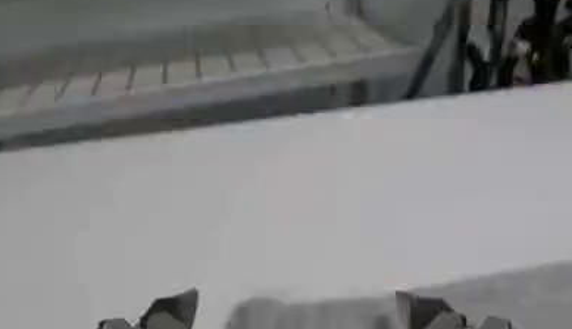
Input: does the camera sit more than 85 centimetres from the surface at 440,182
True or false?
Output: false
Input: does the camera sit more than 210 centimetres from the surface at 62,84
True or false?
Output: false
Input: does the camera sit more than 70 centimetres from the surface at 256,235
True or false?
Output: false
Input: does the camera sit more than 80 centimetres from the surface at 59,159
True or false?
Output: false
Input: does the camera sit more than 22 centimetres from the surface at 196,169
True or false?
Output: true
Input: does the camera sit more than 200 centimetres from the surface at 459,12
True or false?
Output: false
